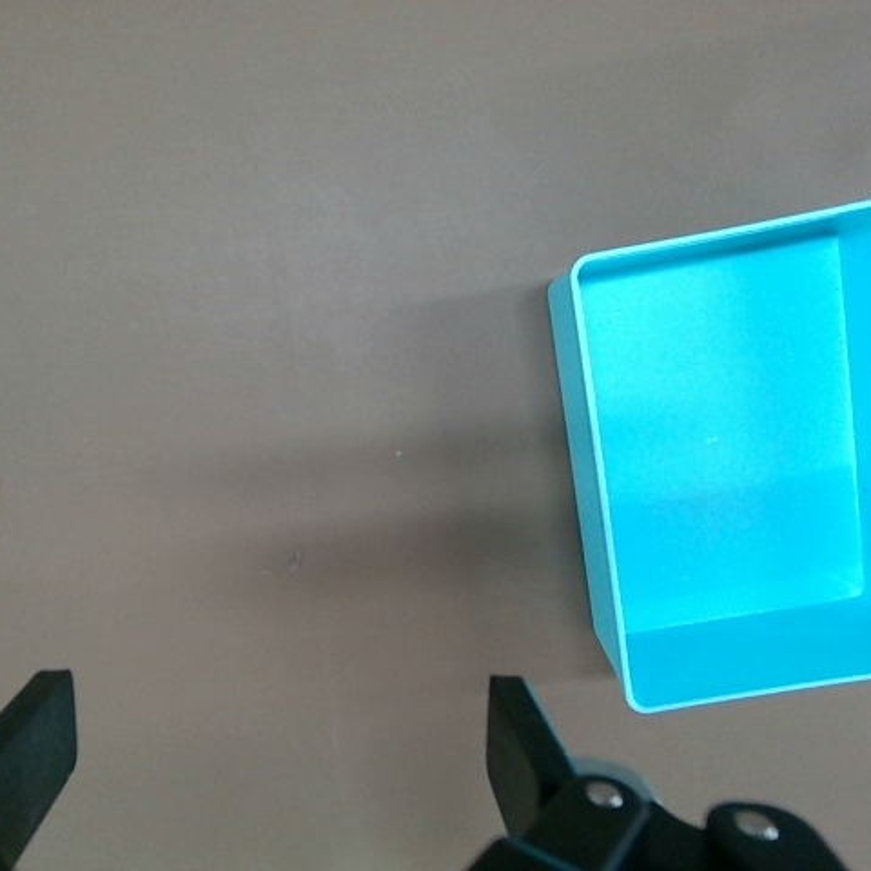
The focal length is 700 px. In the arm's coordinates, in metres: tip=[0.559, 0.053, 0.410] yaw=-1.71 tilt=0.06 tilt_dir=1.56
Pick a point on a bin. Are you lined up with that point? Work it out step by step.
Bin: pixel (588, 456)
Going straight down, the gripper lands at: (347, 448)
Error right in the picture: about 0.172 m
Error up in the picture: about 0.004 m
Picture right, in the arm's axes = (cos(yaw), sin(yaw)) = (cos(-1.71), sin(-1.71)) = (-0.139, -0.990)
Picture up, in the arm's axes = (-sin(yaw), cos(yaw)) = (0.990, -0.139)
Move = error right * picture right + error up * picture up = 0.172 * (-0.139, -0.990) + 0.004 * (0.990, -0.139) = (-0.020, -0.171) m
Target = tip + move = (0.559, 0.053) + (-0.020, -0.171) = (0.539, -0.118) m
Length of the move = sqrt((-0.020)^2 + (-0.171)^2) = 0.172 m
Lined up (within 0.02 m)? 0.172 >= 0.02, so no
